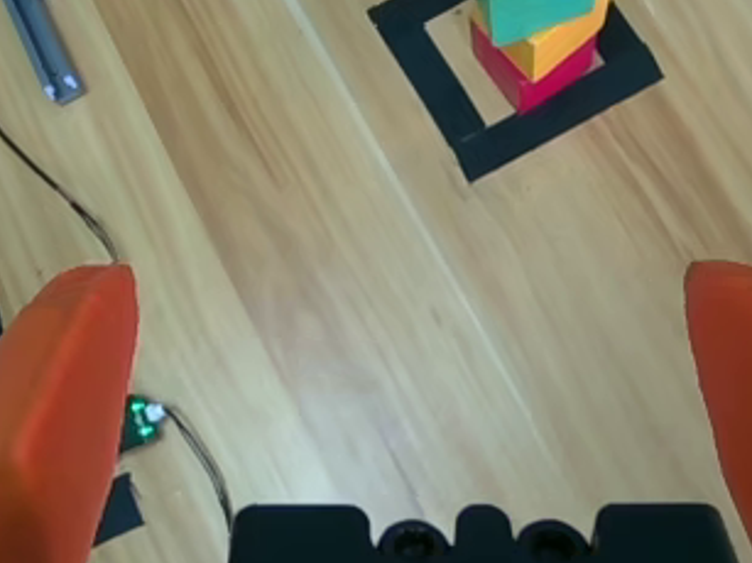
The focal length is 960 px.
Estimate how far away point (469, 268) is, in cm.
43.7
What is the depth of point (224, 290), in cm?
45.2
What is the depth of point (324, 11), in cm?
47.4
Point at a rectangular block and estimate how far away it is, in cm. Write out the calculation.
Location: (540, 52)
Endpoints: (518, 66), (609, 0)
Apparent span = sqrt((609 - 518)^2 + (66 - 0)^2) = 112 px
Physical span ≈ 4.5 cm
Depth = focal length * physical span / apparent span = 960 * 4.5 / 112 = 38.6 cm
